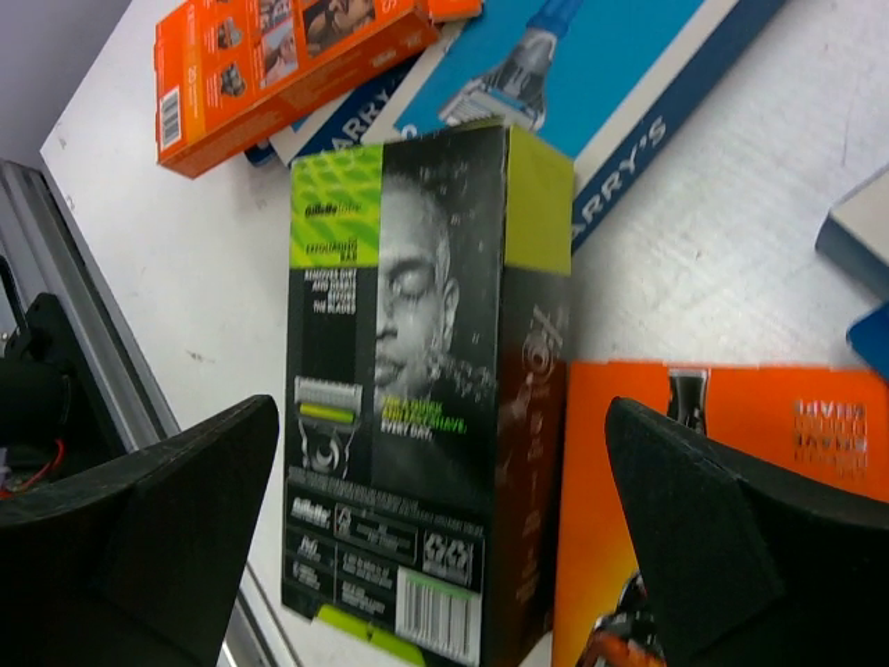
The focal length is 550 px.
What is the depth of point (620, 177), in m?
0.22
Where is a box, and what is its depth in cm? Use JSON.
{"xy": [431, 242], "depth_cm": 17.6}
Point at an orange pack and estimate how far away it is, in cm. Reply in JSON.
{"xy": [816, 423], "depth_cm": 16.9}
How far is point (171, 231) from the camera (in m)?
0.38
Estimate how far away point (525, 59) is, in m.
0.23
